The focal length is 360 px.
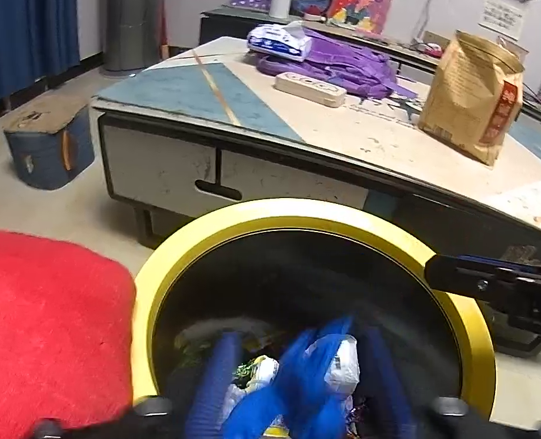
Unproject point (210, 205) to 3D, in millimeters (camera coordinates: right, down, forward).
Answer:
(-130, -30, 784)

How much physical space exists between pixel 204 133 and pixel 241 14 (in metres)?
1.328

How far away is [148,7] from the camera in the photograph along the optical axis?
1865mm

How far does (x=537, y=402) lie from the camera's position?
0.663 metres

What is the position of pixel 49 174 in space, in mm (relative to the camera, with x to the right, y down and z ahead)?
(-771, -171, 1091)

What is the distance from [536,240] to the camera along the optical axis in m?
0.546

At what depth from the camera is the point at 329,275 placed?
36.2cm

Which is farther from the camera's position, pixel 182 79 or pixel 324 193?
pixel 182 79

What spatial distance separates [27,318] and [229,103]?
2.104 ft

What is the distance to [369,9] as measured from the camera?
5.610ft

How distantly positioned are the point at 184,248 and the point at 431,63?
5.331 ft

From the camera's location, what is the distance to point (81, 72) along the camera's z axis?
201.8 cm

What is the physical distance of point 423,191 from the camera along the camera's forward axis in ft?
1.911

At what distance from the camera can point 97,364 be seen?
14.8 centimetres

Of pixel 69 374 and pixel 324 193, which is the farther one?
pixel 324 193

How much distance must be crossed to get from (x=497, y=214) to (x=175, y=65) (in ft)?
2.760

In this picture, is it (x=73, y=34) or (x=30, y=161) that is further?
(x=73, y=34)

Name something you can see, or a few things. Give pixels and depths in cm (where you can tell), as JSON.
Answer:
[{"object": "blue glove", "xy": [291, 389]}, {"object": "yellow-rimmed black bin", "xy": [315, 212], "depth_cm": 33.3}, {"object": "brown paper bag", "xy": [470, 101], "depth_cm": 61.9}, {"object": "blue box", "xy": [48, 148], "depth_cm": 102.8}, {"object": "low table", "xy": [357, 148], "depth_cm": 62.9}]
